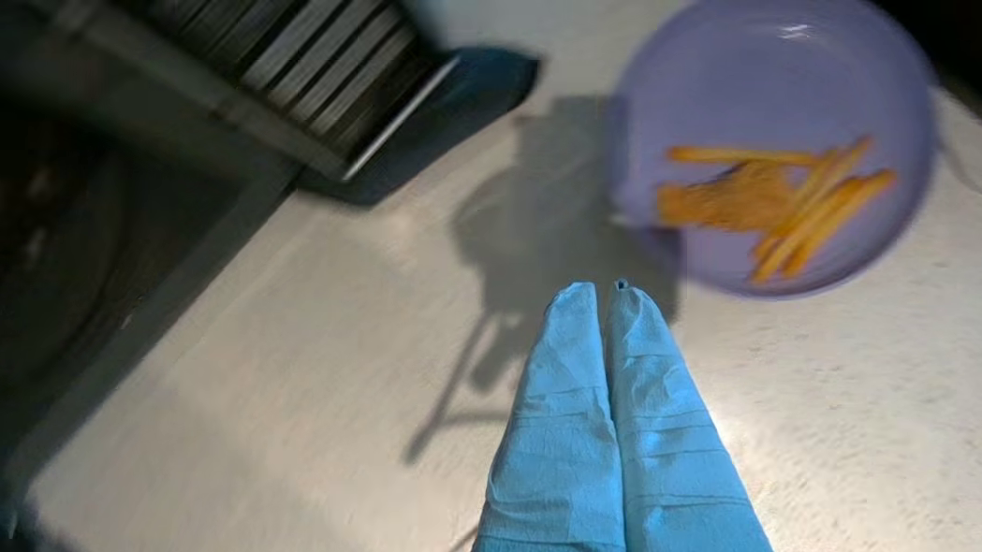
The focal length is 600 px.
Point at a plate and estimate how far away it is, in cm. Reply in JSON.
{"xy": [793, 76], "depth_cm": 38.5}
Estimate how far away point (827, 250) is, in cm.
38.0
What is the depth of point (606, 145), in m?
0.404
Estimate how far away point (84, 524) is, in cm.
44.3
